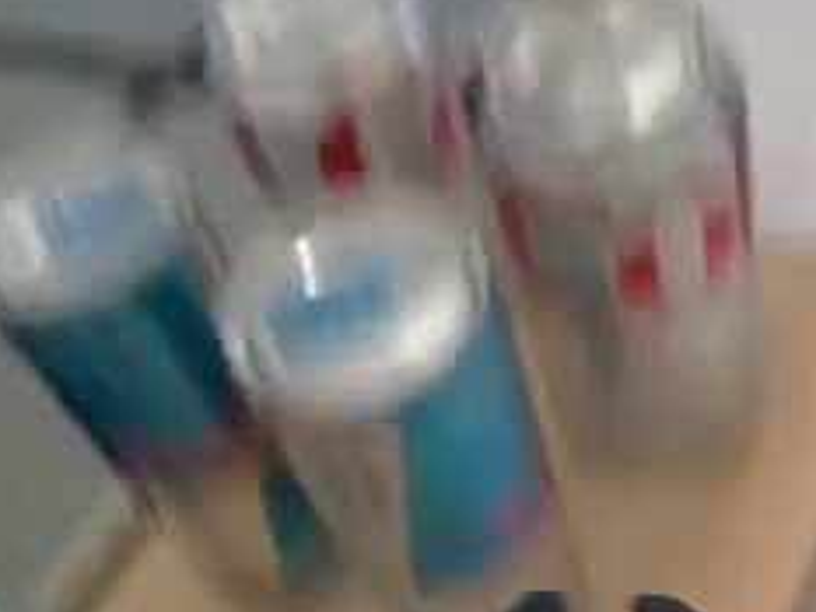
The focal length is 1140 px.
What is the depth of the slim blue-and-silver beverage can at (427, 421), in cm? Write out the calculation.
Actual size: about 4.8 cm
Edge pixels: (300, 469), (527, 384)
Size in pixels = sqrt((527 - 300)^2 + (469 - 384)^2) = 242 px
Distance from the camera = focal length * actual size / size in pixels = 1140 * 4.8 / 242 = 22.6 cm
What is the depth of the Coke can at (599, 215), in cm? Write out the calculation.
Actual size: about 6.1 cm
Edge pixels: (504, 222), (752, 205)
Size in pixels = sqrt((752 - 504)^2 + (222 - 205)^2) = 249 px
Distance from the camera = focal length * actual size / size in pixels = 1140 * 6.1 / 249 = 27.9 cm
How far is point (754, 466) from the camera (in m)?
0.342
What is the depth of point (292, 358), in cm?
21.2
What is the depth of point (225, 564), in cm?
31.8
